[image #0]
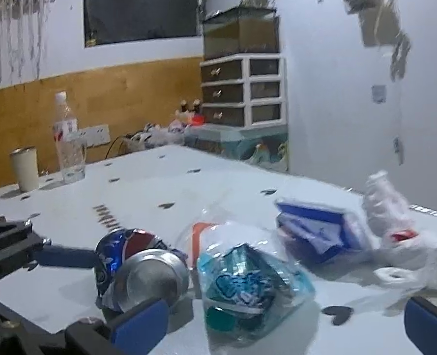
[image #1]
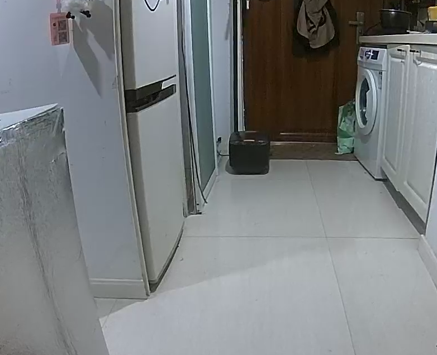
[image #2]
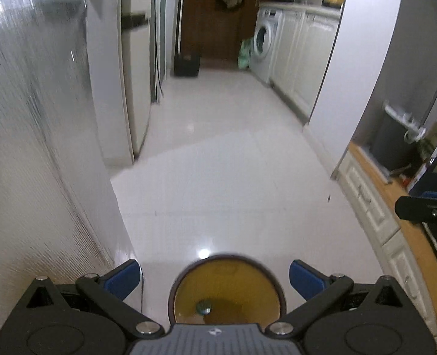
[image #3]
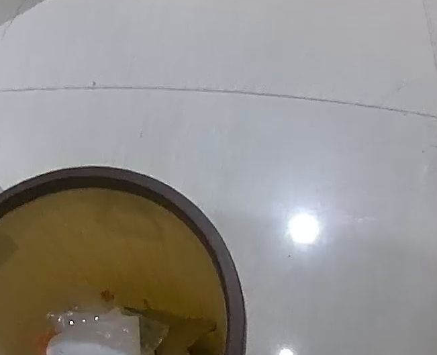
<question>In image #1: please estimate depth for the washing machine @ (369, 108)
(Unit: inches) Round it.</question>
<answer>96 in.</answer>
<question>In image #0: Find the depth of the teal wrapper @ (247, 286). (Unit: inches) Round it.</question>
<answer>10 in.</answer>
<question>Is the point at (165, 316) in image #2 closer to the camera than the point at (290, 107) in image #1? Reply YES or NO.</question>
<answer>YES.</answer>
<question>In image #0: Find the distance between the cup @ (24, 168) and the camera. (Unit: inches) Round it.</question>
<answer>34 in.</answer>
